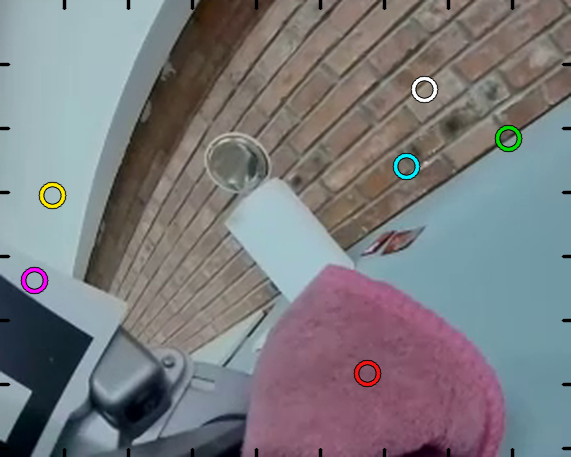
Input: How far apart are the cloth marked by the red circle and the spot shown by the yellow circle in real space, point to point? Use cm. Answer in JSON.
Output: {"result_cm": 139.8}
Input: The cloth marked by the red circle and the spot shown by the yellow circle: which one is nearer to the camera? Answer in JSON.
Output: {"result": "cloth marked by the red circle"}
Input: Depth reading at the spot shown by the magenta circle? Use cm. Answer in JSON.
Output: {"result_cm": 8.1}
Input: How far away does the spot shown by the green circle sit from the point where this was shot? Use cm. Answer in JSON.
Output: {"result_cm": 47.8}
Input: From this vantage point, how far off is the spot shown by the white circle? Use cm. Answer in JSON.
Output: {"result_cm": 52.3}
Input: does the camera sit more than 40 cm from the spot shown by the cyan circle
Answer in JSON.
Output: {"result": true}
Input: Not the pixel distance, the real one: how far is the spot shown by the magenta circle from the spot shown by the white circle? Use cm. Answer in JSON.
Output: {"result_cm": 62.8}
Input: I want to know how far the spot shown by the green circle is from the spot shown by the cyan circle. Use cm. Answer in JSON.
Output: {"result_cm": 20.5}
